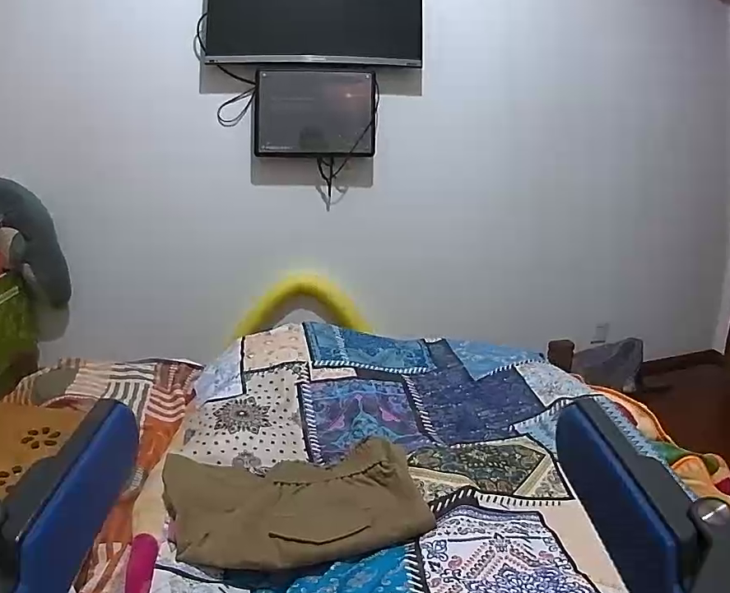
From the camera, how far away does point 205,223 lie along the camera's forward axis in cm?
165.2

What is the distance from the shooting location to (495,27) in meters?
1.64

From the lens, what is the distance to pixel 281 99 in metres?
1.52

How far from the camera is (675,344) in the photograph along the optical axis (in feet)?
7.20

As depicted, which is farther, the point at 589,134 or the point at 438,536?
the point at 589,134

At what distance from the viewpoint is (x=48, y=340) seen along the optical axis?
64.72 inches

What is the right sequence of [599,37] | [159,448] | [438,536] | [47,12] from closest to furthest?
1. [438,536]
2. [159,448]
3. [47,12]
4. [599,37]

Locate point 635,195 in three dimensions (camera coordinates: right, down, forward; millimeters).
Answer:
(1167, -415, 1922)

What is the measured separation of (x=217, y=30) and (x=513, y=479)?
4.982ft

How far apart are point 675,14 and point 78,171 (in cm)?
260.2

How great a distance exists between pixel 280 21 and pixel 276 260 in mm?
812

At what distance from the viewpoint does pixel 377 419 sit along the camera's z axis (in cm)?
85.4

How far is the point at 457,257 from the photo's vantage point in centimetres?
184.3

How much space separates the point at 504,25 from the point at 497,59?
142 millimetres

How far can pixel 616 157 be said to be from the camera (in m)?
1.86

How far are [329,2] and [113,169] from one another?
0.92m

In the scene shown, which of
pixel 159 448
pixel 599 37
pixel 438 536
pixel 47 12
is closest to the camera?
pixel 438 536

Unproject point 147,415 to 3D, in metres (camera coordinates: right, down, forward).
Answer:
(-0.459, 0.260, 0.989)

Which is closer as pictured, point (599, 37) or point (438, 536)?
point (438, 536)

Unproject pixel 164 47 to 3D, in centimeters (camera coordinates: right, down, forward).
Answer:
(-68.0, -83.8, 146.9)

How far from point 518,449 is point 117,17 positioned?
1.75 metres

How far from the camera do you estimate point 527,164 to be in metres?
1.80

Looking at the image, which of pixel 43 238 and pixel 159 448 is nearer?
pixel 159 448
